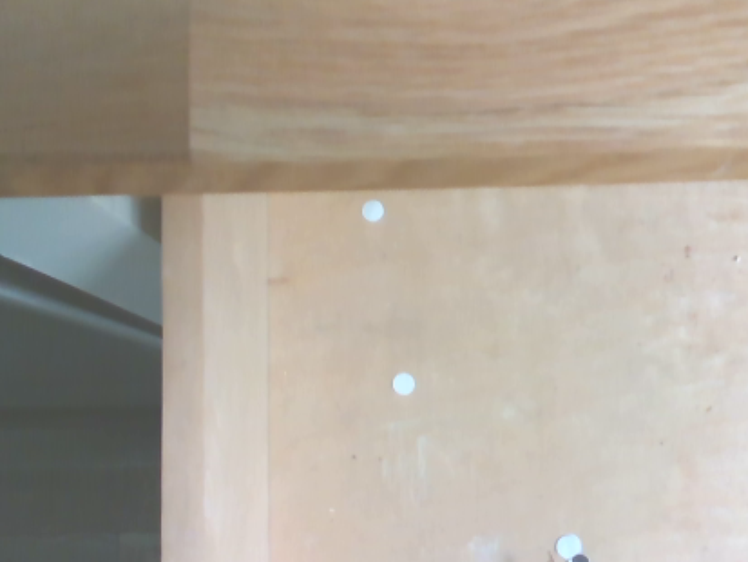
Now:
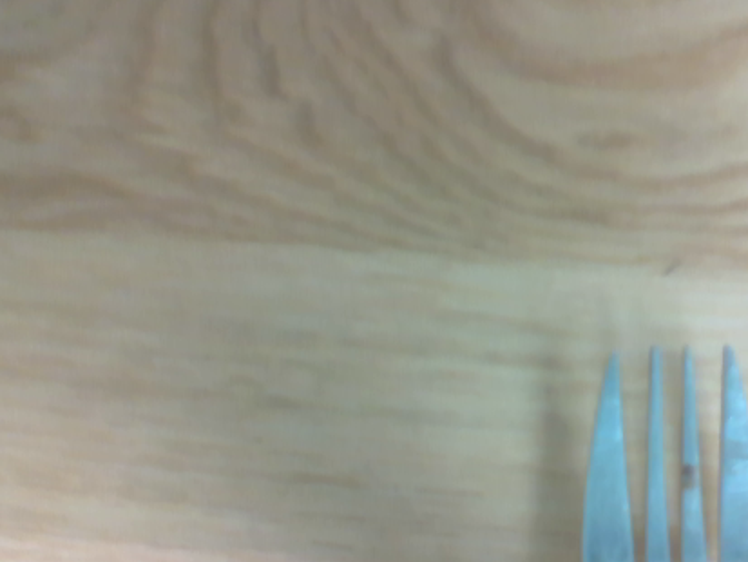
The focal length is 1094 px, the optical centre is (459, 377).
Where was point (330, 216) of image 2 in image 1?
out of view
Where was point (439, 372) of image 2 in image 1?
out of view
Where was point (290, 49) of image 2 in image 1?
out of view
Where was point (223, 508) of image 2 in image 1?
out of view
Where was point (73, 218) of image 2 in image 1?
out of view
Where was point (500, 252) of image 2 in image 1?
out of view
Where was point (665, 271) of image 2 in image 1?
out of view
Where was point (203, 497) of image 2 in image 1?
out of view
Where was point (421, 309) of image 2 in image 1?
out of view
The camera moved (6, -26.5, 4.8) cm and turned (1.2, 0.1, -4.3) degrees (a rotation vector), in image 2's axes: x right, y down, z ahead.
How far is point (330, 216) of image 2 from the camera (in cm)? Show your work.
Same point in image 1: out of view, so can't triangulate
Depth ≈ 18.0 cm
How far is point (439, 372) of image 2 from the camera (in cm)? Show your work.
Same point in image 1: out of view, so can't triangulate
Depth ≈ 17.8 cm
